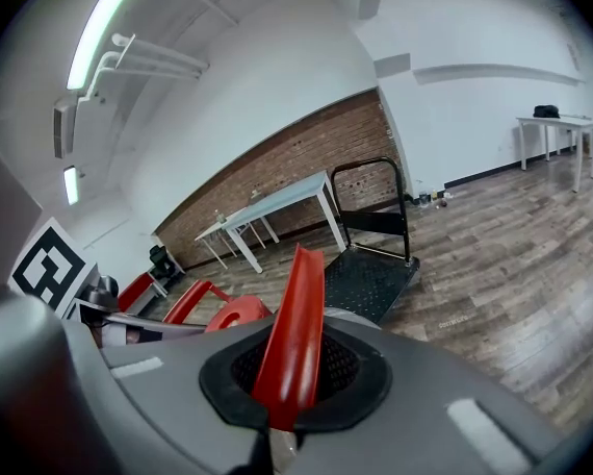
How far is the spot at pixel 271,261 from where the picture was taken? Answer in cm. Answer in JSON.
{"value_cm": 205.9}

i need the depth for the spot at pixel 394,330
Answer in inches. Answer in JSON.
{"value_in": 27.6}

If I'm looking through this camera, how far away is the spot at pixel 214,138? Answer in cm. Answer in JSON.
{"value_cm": 178.4}

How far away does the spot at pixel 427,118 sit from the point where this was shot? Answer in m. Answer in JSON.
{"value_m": 1.063}

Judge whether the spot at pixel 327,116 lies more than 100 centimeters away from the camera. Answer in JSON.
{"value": true}

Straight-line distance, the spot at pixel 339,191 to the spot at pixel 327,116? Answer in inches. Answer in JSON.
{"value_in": 36.0}

